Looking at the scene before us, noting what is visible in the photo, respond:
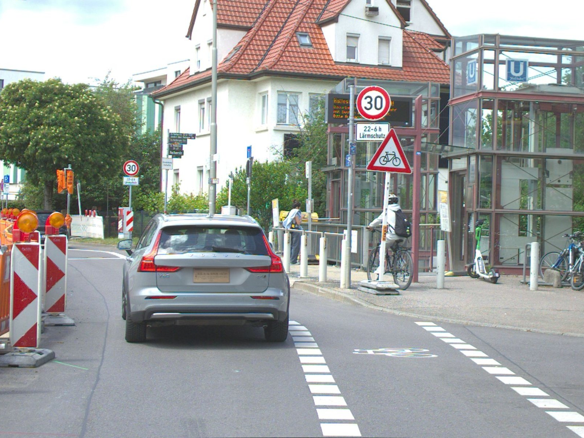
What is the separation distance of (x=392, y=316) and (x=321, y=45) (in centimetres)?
3902

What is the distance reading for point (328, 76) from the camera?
5462 centimetres

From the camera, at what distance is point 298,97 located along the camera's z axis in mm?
54785

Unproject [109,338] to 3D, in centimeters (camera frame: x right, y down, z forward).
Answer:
(-214, 140, 1469)

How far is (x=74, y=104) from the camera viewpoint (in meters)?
56.3

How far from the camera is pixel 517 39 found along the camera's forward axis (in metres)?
25.7

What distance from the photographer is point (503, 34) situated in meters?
25.7

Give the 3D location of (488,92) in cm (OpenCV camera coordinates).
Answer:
(401, -258, 2549)

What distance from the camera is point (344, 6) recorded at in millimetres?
57611

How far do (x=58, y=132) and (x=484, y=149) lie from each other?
32747 mm

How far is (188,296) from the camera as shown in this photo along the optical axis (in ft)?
43.3

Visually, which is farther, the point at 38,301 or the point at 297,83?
the point at 297,83

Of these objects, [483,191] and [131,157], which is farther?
[131,157]

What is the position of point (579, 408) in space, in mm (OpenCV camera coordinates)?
(2324, 1526, 10105)

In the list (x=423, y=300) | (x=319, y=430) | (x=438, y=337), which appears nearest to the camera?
(x=319, y=430)

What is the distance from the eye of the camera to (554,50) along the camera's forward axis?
2576 cm

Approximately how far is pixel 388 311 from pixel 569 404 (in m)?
8.77

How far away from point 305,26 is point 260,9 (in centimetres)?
391

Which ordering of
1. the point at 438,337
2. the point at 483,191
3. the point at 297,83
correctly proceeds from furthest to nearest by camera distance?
1. the point at 297,83
2. the point at 483,191
3. the point at 438,337

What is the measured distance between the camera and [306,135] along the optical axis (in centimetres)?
4702

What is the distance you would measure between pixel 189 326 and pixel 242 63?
4298 cm

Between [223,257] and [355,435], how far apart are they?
486cm

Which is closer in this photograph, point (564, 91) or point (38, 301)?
point (38, 301)
